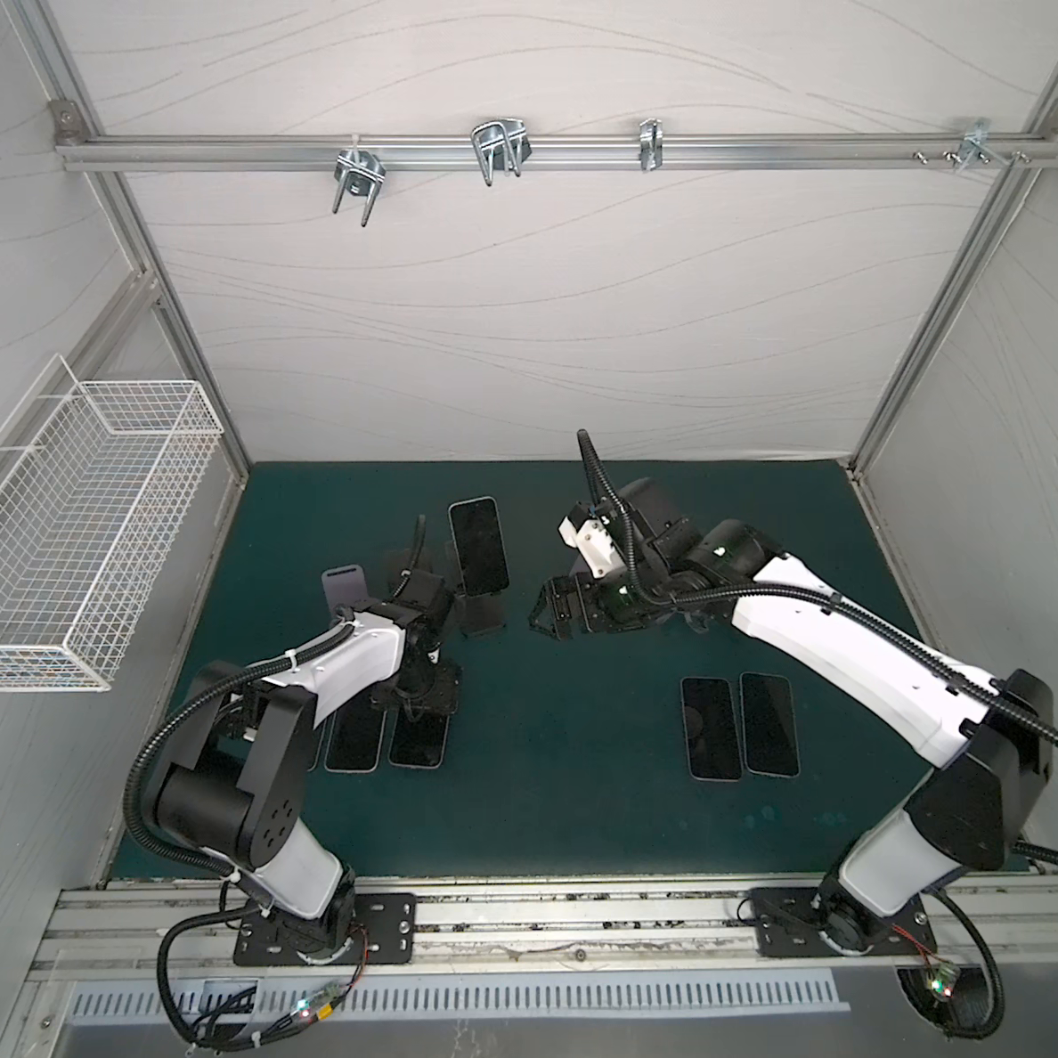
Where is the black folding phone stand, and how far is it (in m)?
(406, 563), 0.957 m
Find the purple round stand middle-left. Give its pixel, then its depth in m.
(344, 586), 0.947 m
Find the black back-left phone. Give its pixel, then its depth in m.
(477, 528), 0.950 m
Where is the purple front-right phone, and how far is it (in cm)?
(709, 705), 92.2 cm
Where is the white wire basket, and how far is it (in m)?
(45, 561), 0.701 m
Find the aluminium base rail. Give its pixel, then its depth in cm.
(93, 932), 75.9 cm
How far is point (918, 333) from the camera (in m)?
1.058
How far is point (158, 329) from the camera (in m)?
1.002
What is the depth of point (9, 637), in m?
0.643
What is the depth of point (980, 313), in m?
0.968
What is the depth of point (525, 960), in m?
0.735
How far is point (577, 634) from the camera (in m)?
0.677
